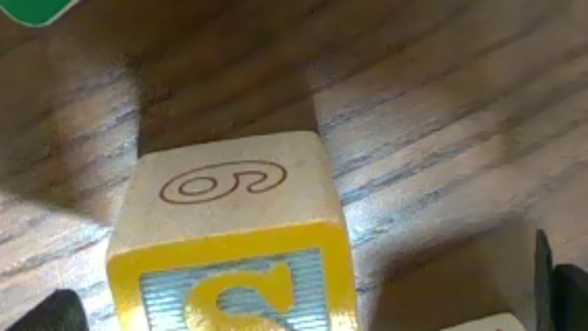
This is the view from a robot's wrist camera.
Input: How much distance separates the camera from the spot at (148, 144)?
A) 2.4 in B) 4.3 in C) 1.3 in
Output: B
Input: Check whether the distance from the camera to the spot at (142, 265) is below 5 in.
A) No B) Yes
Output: B
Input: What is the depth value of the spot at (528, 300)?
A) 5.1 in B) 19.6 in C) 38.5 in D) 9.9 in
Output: A
